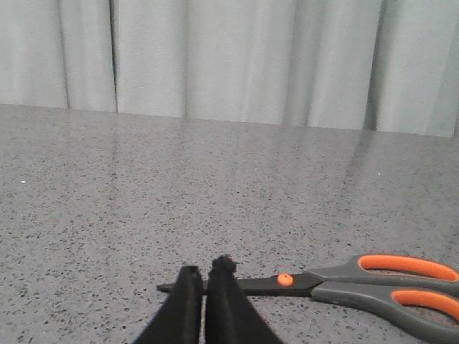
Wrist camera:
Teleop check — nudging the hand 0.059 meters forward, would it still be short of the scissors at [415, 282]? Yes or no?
Yes
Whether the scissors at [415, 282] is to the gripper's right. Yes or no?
Yes
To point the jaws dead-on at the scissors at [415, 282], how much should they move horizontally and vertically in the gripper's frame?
Right: 0.139 meters and down: 0.084 meters
